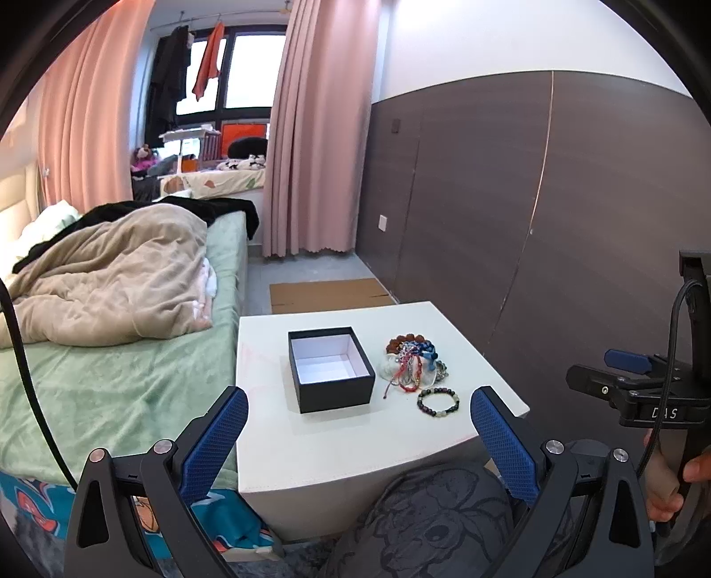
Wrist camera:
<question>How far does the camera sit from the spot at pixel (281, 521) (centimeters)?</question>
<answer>Its depth is about 31.3 cm.</answer>
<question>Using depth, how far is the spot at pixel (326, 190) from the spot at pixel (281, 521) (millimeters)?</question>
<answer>About 1825 mm apart.</answer>
